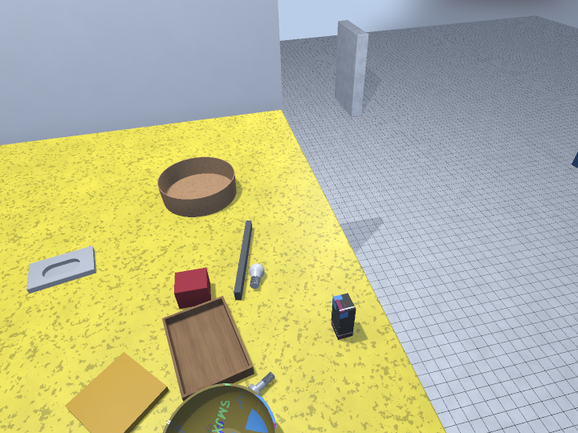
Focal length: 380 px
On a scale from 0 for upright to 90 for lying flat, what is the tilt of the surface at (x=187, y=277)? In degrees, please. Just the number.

90

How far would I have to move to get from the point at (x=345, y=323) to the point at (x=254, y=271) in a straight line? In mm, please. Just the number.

138

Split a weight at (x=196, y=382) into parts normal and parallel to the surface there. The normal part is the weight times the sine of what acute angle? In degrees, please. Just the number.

90

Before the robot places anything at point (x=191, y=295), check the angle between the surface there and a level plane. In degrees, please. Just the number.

90

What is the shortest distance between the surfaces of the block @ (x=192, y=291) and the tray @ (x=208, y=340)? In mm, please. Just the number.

7

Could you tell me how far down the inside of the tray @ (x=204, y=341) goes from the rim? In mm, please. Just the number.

12

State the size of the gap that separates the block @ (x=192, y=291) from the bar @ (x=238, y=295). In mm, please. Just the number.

30

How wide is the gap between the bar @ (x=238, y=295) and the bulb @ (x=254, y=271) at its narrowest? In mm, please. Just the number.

6

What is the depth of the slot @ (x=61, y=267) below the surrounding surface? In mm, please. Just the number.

6

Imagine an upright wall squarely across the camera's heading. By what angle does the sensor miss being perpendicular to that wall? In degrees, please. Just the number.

50

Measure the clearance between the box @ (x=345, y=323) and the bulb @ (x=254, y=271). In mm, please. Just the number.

101

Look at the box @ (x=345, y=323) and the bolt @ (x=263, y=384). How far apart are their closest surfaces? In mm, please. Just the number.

83

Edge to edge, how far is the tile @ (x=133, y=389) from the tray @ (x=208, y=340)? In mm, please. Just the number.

11

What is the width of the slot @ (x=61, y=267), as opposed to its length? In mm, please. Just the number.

25

